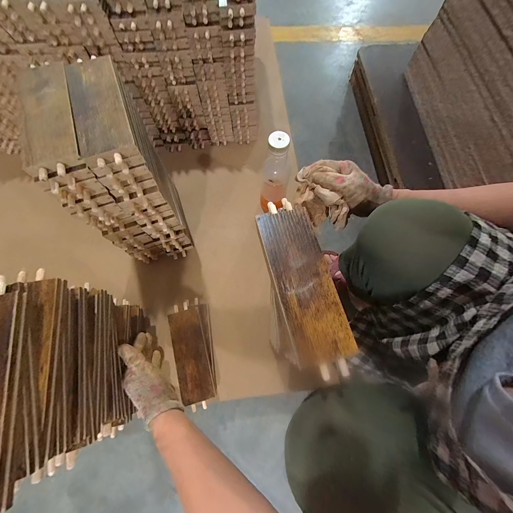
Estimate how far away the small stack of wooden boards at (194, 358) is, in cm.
47.0
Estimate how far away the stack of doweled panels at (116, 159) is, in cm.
43.4
